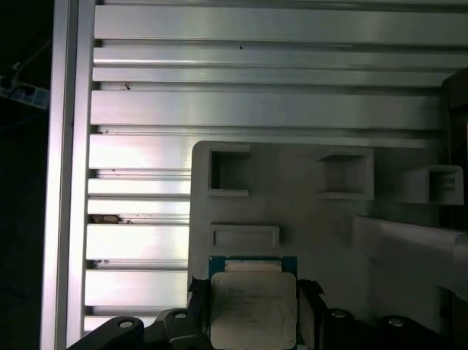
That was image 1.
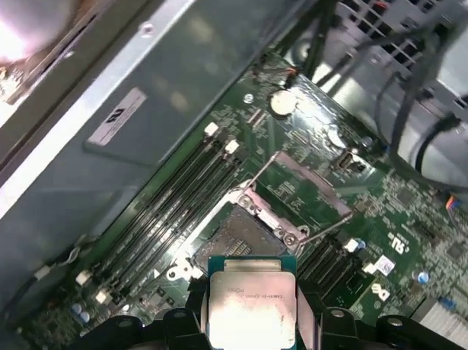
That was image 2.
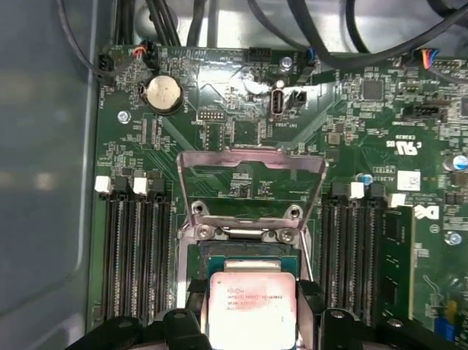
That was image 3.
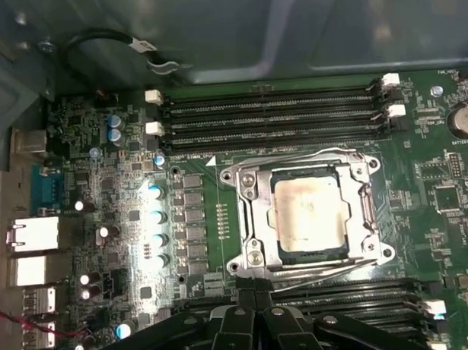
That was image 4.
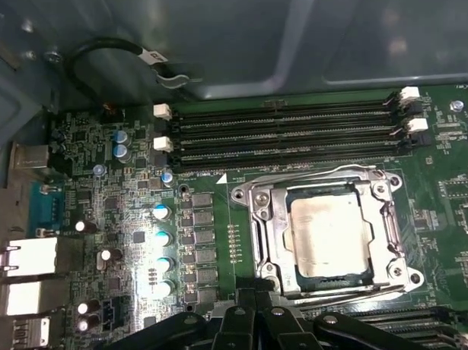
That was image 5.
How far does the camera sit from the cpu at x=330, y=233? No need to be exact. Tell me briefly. Looks like 0.17 m.
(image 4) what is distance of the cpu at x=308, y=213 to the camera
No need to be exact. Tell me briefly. About 0.18 m.
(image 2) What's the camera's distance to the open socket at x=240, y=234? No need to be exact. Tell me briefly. Its depth is about 0.24 m.
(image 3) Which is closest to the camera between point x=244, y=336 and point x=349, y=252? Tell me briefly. Point x=244, y=336 is closest.
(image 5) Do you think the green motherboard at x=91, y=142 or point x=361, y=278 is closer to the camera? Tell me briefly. point x=361, y=278
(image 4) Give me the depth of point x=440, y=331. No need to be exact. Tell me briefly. 0.16 m, roughly.
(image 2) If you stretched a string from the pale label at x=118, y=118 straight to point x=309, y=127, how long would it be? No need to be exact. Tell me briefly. About 0.16 m apart.
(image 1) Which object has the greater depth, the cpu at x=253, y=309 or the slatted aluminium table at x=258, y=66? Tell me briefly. The farther one is the slatted aluminium table.
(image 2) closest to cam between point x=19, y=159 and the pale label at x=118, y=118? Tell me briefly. Point x=19, y=159 is closest.
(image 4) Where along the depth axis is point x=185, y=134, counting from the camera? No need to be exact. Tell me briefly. Close to 0.19 m.
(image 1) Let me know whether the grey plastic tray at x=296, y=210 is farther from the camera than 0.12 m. Yes.
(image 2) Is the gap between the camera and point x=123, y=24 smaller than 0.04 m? No.
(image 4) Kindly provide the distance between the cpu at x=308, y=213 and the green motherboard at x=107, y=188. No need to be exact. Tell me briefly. They're about 0.13 m apart.
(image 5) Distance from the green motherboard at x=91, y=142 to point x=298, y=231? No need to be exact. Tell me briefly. Around 0.14 m.
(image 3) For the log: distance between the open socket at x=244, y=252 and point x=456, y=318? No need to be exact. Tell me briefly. About 0.12 m.
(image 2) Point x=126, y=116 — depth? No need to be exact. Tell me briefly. It's about 0.14 m away.
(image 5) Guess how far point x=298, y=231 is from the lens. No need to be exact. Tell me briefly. That's 0.17 m.
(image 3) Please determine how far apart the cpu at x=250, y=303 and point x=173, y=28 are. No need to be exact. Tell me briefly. It comes to 0.17 m.
